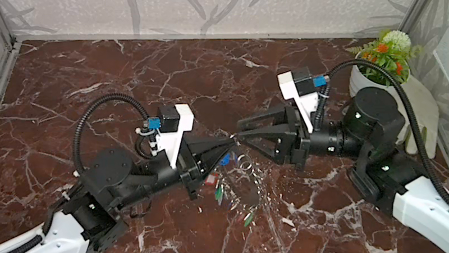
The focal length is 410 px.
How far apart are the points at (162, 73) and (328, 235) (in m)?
0.58
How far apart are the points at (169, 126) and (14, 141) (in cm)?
60.1
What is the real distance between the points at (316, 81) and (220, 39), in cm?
67.6
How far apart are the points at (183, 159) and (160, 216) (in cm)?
34.7
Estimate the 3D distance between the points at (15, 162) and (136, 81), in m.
0.36
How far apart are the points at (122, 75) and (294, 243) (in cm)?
61.4
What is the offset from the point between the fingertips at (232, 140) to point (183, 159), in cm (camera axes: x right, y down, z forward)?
-7.7, 2.1, -5.2
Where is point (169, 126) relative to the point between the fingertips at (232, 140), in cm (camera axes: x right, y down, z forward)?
-9.6, -3.2, -7.8
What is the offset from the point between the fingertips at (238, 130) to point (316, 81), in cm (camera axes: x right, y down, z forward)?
10.3, -7.9, -6.5
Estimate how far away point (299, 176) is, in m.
0.96
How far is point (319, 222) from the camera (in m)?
0.89
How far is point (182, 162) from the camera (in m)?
0.61
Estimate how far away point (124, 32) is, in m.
1.28
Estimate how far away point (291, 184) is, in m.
0.95
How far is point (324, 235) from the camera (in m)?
0.87
